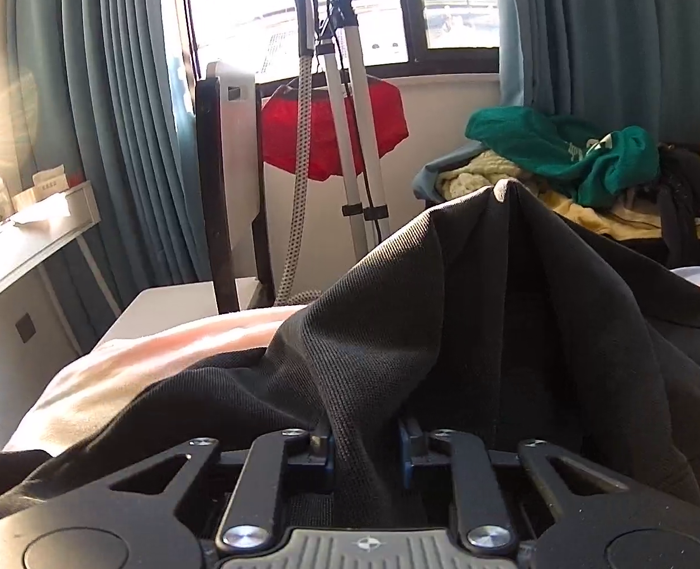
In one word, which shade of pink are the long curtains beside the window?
Blue
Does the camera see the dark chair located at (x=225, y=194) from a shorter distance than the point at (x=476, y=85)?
Yes
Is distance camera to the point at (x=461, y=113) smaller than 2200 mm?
Yes
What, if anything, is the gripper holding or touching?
The gripper is holding a piece of dark fabric between its jaws.
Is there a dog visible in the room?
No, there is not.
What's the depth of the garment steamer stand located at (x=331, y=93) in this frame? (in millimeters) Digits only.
910
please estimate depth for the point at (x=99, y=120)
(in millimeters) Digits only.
1260
